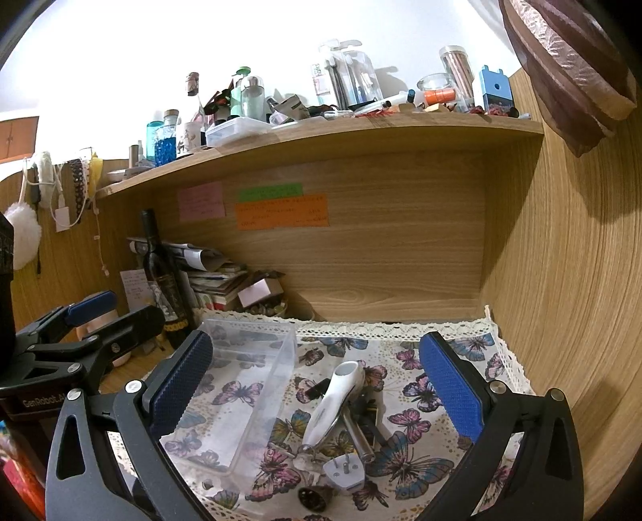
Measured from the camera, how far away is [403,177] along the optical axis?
1.389 ft

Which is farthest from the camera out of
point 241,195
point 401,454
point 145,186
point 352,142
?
point 241,195

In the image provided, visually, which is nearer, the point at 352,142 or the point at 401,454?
the point at 401,454

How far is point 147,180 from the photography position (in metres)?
0.32

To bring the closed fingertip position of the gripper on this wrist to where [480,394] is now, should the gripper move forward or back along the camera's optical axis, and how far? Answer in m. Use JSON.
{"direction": "back", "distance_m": 0.071}

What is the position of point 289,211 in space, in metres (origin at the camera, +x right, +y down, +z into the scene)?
(-0.051, -0.113, 0.502)

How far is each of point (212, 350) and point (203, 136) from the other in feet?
1.17

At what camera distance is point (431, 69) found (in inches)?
13.29

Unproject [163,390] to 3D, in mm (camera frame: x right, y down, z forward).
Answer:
(-51, 42, 64)

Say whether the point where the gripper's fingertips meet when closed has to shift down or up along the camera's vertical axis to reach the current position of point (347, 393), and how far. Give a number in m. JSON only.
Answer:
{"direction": "down", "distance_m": 0.128}

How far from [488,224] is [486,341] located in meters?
0.22

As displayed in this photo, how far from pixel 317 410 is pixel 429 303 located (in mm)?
333

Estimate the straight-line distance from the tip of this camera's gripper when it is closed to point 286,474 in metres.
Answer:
0.20

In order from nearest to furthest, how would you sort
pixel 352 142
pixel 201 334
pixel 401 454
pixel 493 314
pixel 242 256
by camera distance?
pixel 201 334 → pixel 401 454 → pixel 352 142 → pixel 493 314 → pixel 242 256

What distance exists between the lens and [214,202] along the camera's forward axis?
0.54 metres

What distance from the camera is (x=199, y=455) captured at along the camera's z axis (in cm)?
21.0

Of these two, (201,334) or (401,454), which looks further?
(401,454)

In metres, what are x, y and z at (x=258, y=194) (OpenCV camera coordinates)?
(-0.121, -0.153, 0.506)

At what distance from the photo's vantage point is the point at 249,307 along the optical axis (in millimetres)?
503

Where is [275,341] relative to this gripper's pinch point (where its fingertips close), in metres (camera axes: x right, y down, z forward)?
(-0.068, 0.091, 0.274)

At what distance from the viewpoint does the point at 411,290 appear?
0.48 m

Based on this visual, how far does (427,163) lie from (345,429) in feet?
1.49

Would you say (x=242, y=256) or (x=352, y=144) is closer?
(x=352, y=144)

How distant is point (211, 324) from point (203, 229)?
27.7 centimetres

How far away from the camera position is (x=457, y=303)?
0.46 meters

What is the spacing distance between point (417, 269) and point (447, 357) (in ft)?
1.37

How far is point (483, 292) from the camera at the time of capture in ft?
1.36
